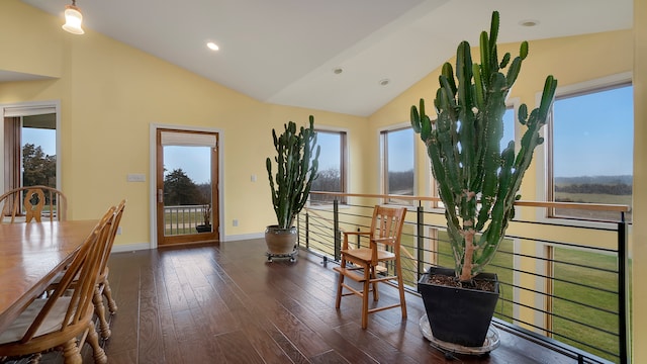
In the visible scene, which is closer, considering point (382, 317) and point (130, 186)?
point (382, 317)

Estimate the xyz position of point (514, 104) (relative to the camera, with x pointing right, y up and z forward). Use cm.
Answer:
(268, 109, 422)

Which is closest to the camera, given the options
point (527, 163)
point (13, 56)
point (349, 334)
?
point (527, 163)

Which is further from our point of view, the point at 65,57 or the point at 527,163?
the point at 65,57

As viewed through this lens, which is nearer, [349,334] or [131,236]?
[349,334]

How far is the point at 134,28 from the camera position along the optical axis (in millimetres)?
3943

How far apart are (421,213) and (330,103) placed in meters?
3.73

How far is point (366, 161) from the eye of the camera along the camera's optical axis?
6664 millimetres

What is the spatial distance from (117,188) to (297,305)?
139 inches

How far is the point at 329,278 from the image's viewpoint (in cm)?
316

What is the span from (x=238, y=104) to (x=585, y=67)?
15.9 feet

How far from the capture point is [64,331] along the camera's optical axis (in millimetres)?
1175

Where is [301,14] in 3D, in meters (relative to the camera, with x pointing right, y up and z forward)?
(-0.22, 1.72, 3.09)

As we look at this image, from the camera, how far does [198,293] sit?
8.97ft

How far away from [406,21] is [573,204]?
7.37ft

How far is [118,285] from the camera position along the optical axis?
9.72ft

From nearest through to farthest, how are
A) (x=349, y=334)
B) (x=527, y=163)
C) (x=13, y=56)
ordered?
1. (x=527, y=163)
2. (x=349, y=334)
3. (x=13, y=56)

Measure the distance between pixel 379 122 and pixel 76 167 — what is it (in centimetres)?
522

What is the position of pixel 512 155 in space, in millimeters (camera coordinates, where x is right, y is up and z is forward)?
(1046, 149, 1667)

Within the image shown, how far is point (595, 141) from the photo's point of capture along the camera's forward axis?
358 centimetres

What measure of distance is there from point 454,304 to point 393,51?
12.7 ft

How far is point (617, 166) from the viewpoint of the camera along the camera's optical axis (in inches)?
136

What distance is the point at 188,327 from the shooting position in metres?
2.12
